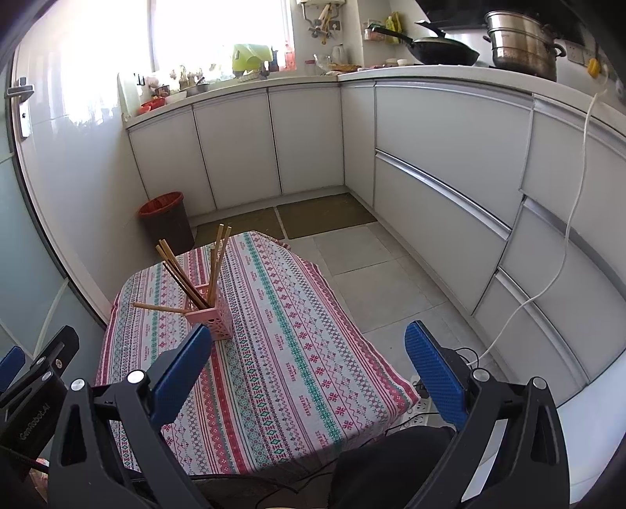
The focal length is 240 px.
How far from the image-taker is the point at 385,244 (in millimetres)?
1092

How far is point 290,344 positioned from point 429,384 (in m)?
0.39

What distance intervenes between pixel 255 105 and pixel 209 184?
0.51m

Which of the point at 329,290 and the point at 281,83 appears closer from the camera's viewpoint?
the point at 329,290

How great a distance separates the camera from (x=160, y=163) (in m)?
1.07

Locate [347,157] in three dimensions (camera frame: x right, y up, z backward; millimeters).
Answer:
(226, 588, -1313)

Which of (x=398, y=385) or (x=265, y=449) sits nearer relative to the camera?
(x=265, y=449)

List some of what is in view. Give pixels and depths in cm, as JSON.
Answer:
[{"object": "cabinets", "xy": [234, 144], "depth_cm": 115.1}]

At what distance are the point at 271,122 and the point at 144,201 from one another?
83.7cm

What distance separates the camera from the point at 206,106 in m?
0.98

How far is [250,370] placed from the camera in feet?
1.32

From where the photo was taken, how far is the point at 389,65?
113.3 centimetres

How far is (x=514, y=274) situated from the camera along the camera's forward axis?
0.43 m

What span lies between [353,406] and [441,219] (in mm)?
628

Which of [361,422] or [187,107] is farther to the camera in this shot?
[187,107]

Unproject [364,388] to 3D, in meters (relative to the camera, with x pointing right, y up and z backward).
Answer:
(0.094, -0.220, -0.358)

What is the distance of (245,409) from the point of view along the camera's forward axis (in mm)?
344

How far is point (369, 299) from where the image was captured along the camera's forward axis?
852 millimetres
